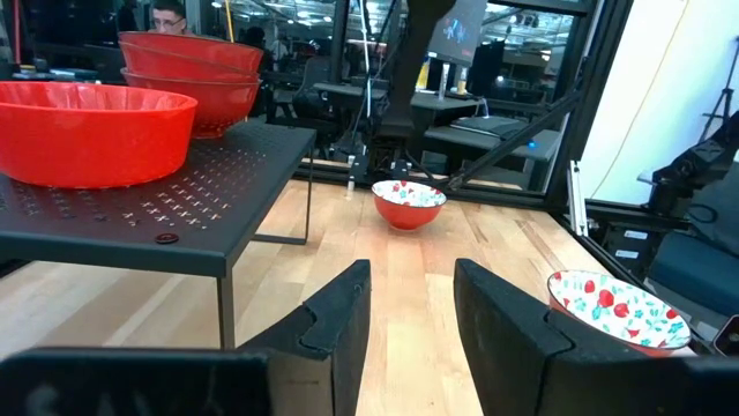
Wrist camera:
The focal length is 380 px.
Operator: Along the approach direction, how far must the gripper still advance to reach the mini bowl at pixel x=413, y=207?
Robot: Along where the gripper points, the separation between its tips and the mini bowl at pixel x=413, y=207 is 421 mm.
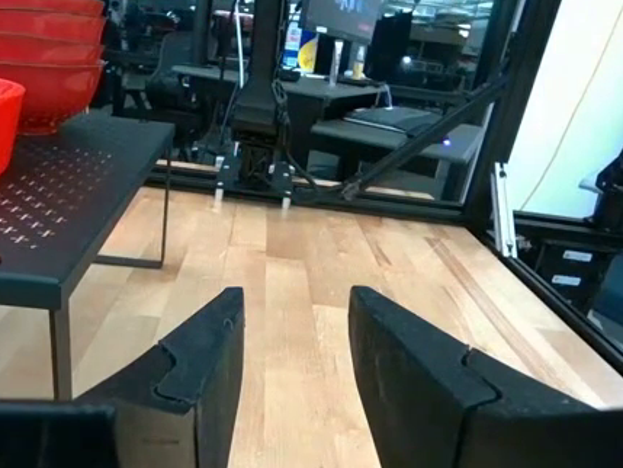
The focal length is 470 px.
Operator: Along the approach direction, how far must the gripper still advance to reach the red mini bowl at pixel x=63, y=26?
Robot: Along where the gripper points, the separation between its tips and the red mini bowl at pixel x=63, y=26 is 249 mm.
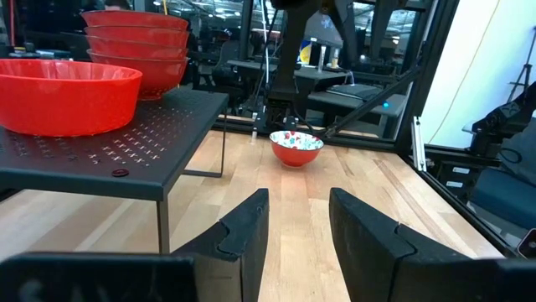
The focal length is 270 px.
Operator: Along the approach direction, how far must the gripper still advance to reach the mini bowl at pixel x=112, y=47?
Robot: Along where the gripper points, the separation between its tips and the mini bowl at pixel x=112, y=47 is 242 mm.
